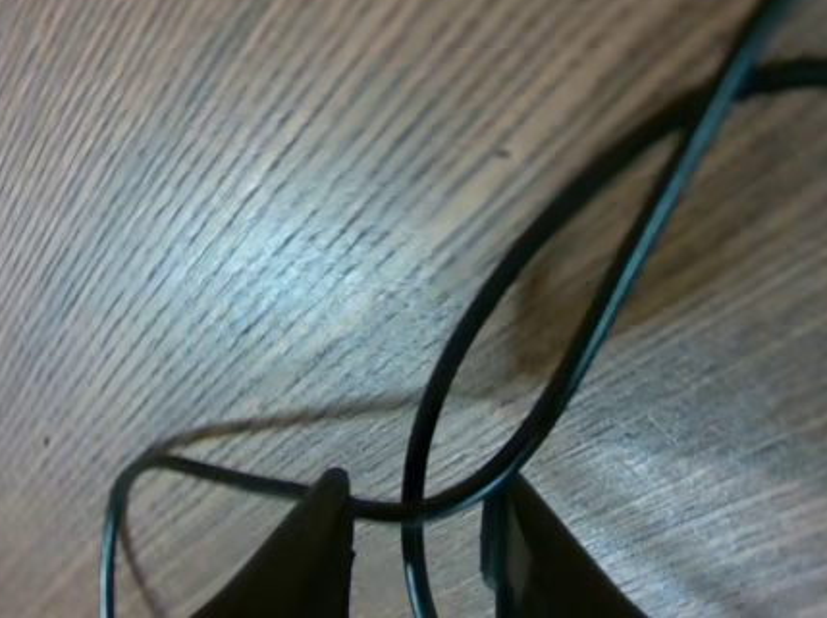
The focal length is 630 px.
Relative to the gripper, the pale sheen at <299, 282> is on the left.
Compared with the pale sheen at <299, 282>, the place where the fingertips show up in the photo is lower.
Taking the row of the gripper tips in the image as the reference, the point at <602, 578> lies below it.
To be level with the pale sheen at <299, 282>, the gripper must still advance 3 centimetres.
